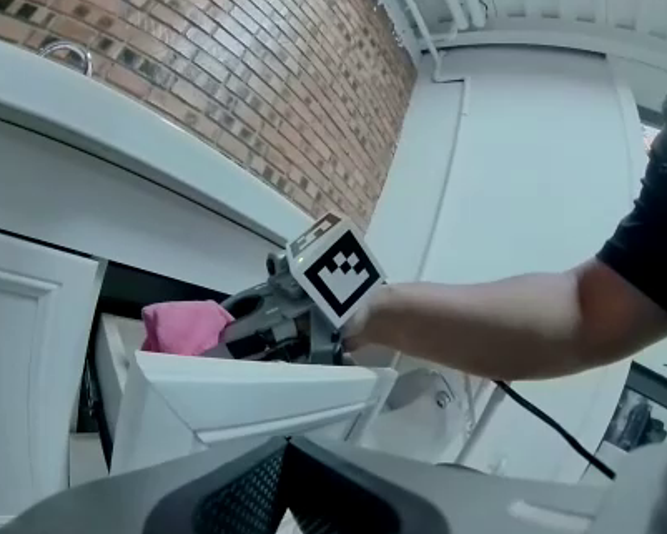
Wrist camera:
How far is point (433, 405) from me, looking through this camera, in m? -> 0.629 m.
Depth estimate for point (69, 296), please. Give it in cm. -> It's about 15.9 cm away.
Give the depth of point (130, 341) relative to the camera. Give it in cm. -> I'd estimate 24.0 cm.
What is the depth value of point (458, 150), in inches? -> It's 53.4 in away.
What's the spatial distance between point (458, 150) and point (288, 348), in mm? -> They're about 1540 mm apart.
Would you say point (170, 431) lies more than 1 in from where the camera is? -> yes
